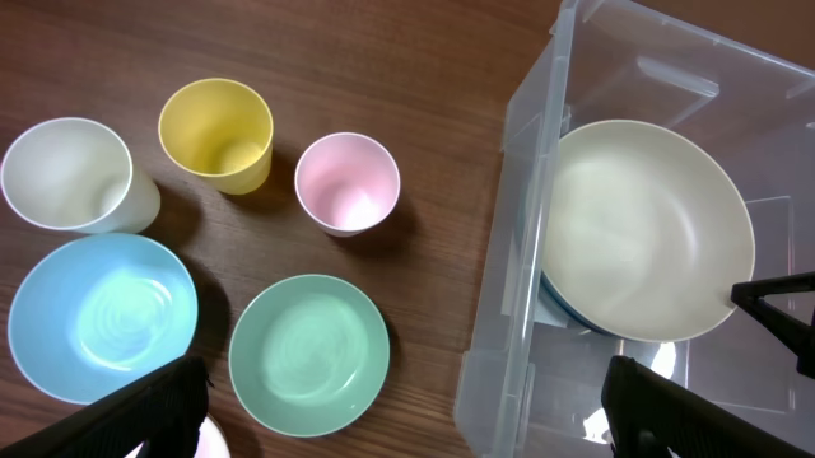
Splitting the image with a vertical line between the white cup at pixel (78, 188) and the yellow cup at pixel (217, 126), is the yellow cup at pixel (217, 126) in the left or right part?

right

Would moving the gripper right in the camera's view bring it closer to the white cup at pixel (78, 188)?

no

